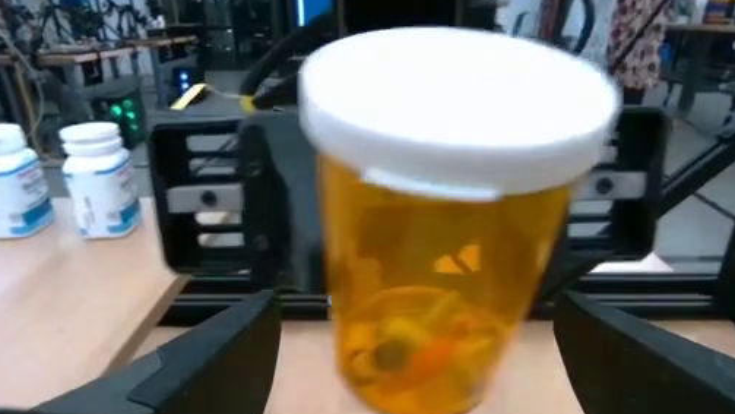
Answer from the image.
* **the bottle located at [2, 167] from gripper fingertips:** 38.5 cm.
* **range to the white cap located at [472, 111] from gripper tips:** 6.0 cm.
